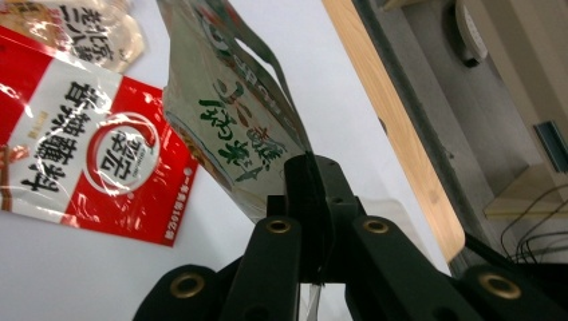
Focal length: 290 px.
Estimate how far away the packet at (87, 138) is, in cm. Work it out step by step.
Physical size: about 15.6 cm
Edge pixels: (66, 224), (105, 70)
Apparent size = sqrt((105 - 66)^2 + (224 - 70)^2) = 159 px
Distance = focal length * physical size / apparent size = 290 * 15.6 / 159 = 28.5 cm
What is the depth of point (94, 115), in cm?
28.7
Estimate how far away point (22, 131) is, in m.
0.252
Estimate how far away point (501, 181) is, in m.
1.559
